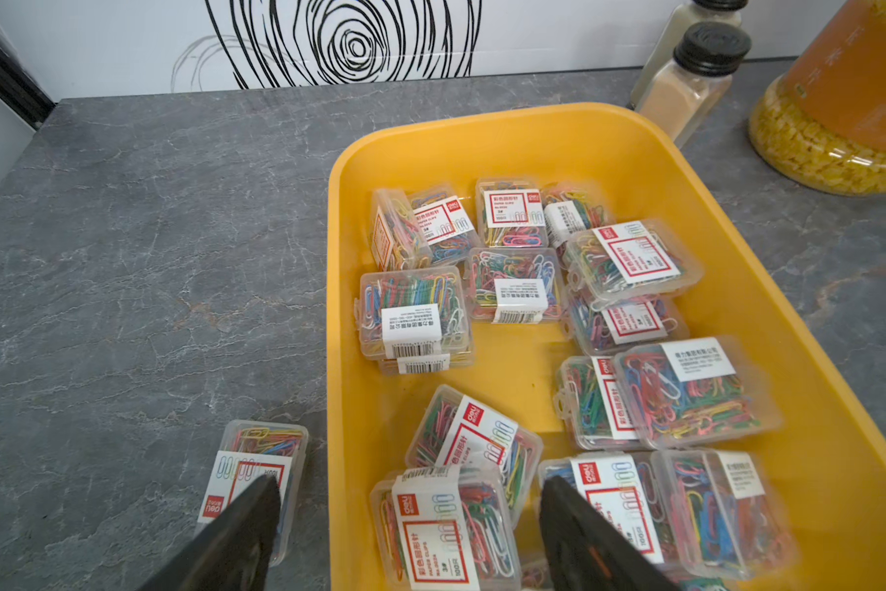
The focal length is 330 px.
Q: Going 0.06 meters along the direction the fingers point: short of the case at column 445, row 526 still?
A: No.
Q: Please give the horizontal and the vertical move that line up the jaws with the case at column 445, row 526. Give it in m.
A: 0.017 right; 0.080 down
